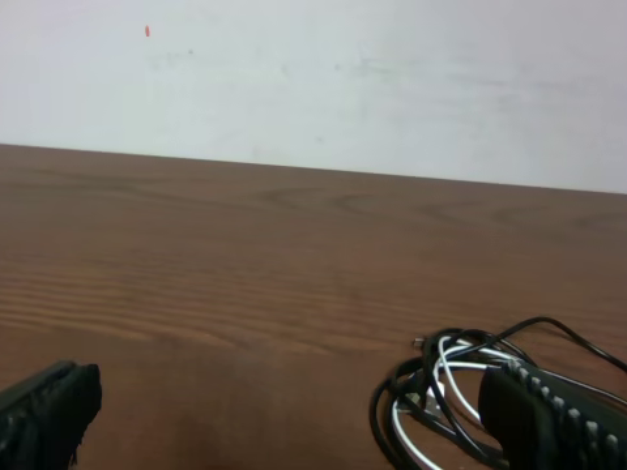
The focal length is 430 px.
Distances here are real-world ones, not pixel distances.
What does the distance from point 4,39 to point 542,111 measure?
670mm

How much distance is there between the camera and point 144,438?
0.24 m

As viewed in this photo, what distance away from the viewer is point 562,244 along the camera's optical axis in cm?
48.8

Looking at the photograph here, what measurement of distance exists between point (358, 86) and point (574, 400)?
0.50 meters

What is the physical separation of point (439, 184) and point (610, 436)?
21.45 inches

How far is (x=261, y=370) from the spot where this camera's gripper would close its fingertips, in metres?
0.21

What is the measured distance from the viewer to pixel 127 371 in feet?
0.92

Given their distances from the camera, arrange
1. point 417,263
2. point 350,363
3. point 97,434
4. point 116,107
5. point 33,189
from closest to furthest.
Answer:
point 97,434
point 350,363
point 417,263
point 33,189
point 116,107

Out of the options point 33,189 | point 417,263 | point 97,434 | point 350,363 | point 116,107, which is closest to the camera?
point 97,434

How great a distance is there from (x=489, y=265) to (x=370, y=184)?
191 mm

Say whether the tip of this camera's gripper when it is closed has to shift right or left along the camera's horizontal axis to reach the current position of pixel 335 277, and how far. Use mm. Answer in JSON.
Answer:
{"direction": "right", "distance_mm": 25}

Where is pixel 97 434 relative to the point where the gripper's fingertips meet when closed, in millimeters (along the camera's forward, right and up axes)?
(145, -121, -83)

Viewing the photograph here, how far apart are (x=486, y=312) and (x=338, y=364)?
152 mm

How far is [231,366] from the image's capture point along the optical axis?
0.29 metres

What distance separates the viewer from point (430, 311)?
36.8 centimetres

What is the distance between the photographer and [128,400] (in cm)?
26.1

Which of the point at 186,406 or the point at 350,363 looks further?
the point at 350,363

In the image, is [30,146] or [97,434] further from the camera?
[30,146]

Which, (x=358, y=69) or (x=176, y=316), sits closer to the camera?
(x=176, y=316)

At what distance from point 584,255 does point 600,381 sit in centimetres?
19.3

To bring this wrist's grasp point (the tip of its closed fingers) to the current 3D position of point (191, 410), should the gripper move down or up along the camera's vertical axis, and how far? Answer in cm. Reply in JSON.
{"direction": "down", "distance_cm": 7.6}

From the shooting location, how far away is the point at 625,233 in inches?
20.66

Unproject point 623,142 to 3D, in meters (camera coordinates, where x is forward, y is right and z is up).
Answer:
(0.579, 0.411, 0.122)

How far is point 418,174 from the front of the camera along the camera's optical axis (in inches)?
23.49

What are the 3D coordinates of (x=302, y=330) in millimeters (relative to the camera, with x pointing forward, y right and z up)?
(330, -9, -75)

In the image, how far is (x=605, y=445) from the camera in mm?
66

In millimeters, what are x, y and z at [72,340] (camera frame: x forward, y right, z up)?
(296, -174, -76)
